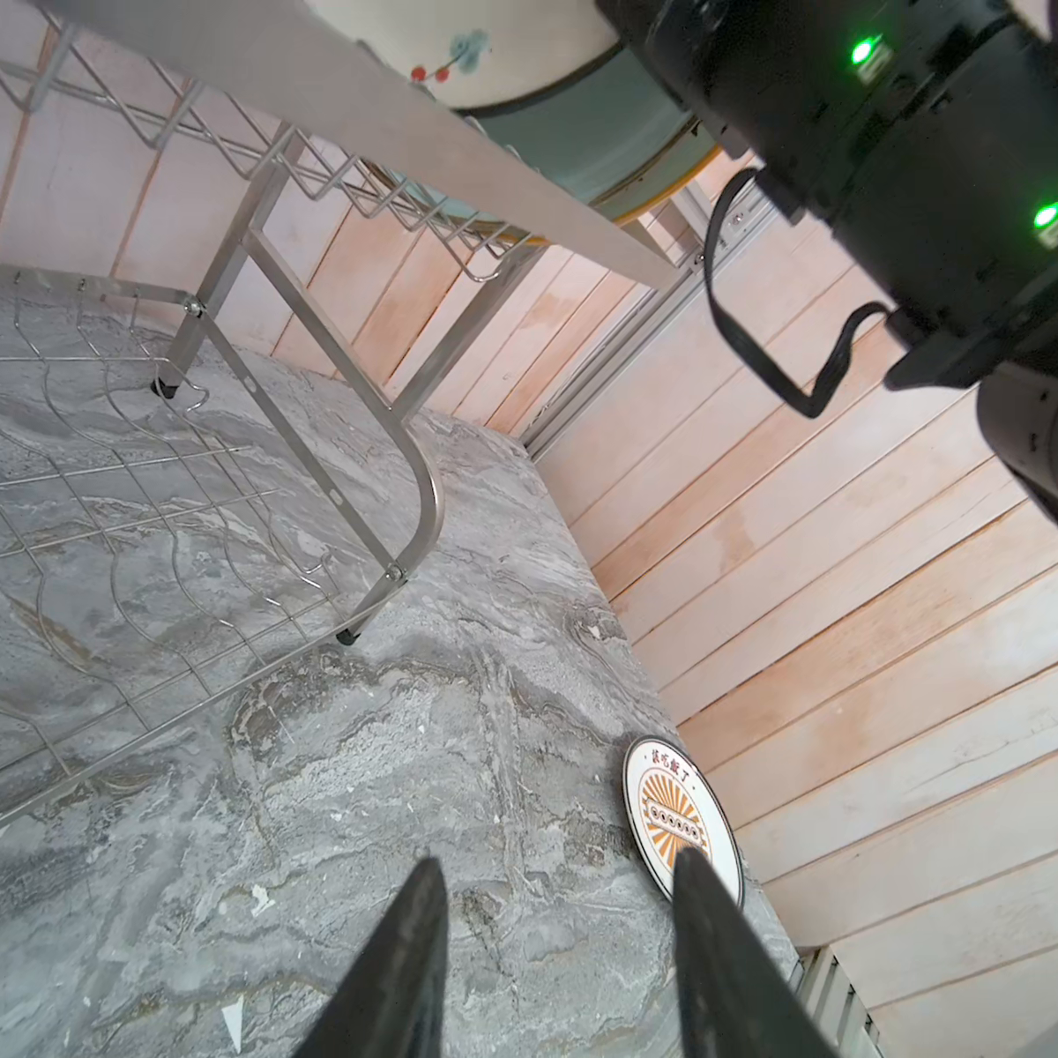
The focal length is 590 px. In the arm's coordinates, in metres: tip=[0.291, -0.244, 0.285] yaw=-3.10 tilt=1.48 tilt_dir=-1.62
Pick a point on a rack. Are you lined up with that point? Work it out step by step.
Rack: at (96, 514)
Spot straight below the gripper: below the picture
Offset right in the picture ~ -0.148 m
Offset up in the picture ~ 0.257 m
Picture right, in the arm's axes = (cos(yaw), sin(yaw)) = (cos(-3.10), sin(-3.10)) = (-0.999, -0.042)
Picture up, in the arm's axes = (-sin(yaw), cos(yaw)) = (0.042, -0.999)
Move = offset right * picture right + offset up * picture up = -0.148 * (-0.999, -0.042) + 0.257 * (0.042, -0.999) = (0.159, -0.251) m
New position = tip + move = (0.291, -0.244) + (0.159, -0.251) = (0.450, -0.495) m
Distance to move = sqrt(0.159**2 + (-0.251)**2) = 0.297 m
Lined up (within 0.02 m)? 0.297 >= 0.02, so no
